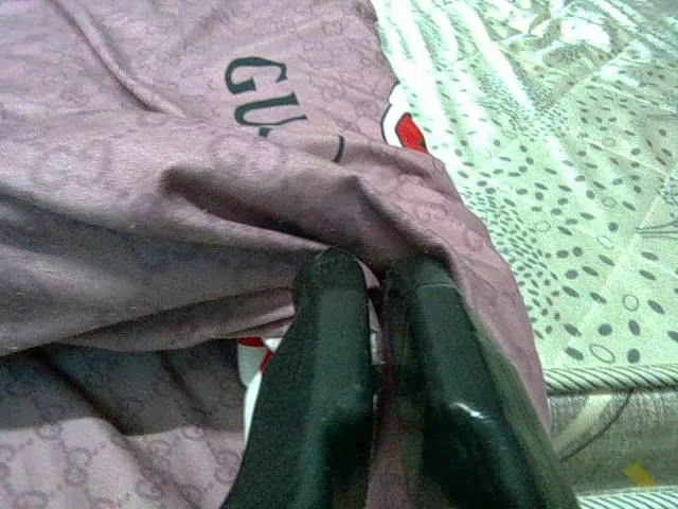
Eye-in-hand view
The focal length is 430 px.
A string stretched from pixel [602, 121] to pixel [57, 356] would measure 39.6 cm.
distance from pixel [354, 231] to pixel [494, 179] is roughly 21.6 cm
Looking through the camera, pixel [494, 179] is about 28.8 cm away.
The additional distance from the camera to pixel [618, 62], beyond pixel [35, 231], is 32.7 cm.
From the viewpoint, pixel [57, 356] is farther than pixel [19, 296] by approximately 3.6 cm.
